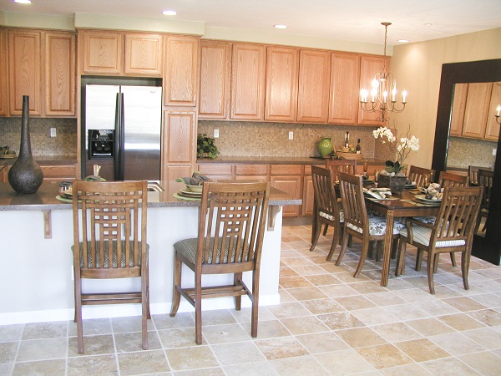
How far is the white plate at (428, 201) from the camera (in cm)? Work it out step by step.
Edge pixels: (414, 196), (440, 202)
Real size ≈ 24.1 cm
Apparent size = √((440 - 414)² + (202 - 196)²) = 27 px
Focal length ≈ 510 px
Depth = focal length × real size / apparent size = 510 × 24.1 / 27 = 455.2 cm
